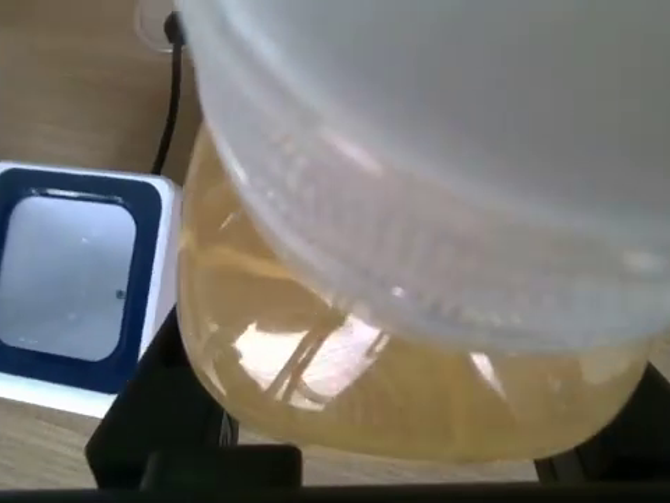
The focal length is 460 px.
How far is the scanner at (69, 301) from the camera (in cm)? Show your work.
Real span ≈ 9.8 cm
Endpoints: (50, 406), (93, 171)
Span in pixels = √((93 - 50)² + (406 - 171)²) = 239 px
Distance from the camera = focal length · real span / span in pixels = 460 · 9.8 / 239 = 18.9 cm
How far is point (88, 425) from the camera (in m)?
0.231
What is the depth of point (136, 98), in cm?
28.3
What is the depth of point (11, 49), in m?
0.308
